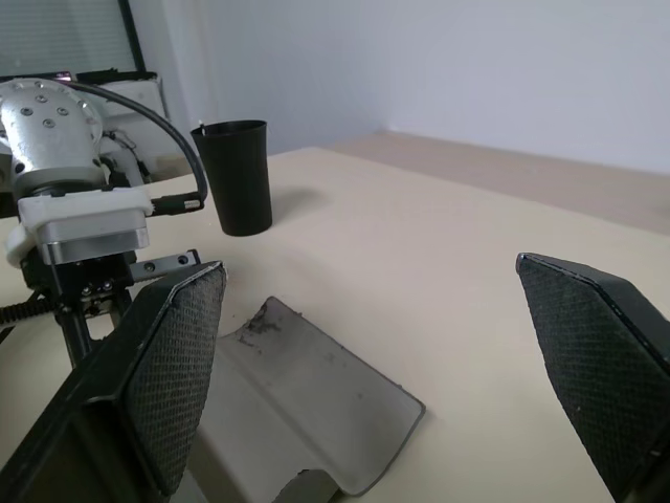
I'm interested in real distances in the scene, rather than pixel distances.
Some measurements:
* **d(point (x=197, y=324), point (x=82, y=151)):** 0.21 metres
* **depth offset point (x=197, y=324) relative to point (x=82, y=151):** -0.15 metres
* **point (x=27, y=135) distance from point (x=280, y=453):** 0.22 metres
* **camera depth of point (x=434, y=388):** 0.23 metres
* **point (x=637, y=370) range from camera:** 0.06 metres
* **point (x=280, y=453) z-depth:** 0.21 metres
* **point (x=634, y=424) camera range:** 0.06 metres
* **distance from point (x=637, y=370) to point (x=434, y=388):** 0.18 metres
